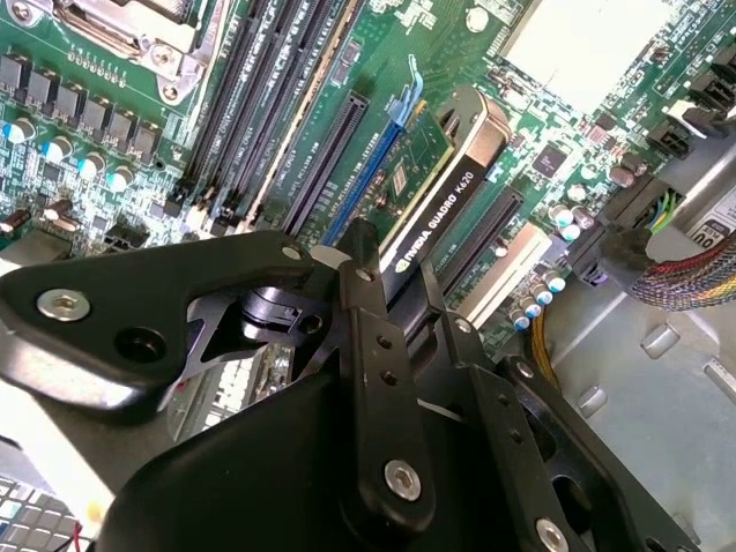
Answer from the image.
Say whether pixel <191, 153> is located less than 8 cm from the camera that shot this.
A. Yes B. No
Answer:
B.
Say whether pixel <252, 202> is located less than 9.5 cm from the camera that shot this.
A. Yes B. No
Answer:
B.
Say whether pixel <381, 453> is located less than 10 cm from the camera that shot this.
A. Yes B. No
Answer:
A.
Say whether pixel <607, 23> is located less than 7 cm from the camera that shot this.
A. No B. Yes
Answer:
A.
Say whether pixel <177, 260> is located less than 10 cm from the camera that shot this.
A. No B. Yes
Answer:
B.
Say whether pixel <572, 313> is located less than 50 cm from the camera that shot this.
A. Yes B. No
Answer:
A.
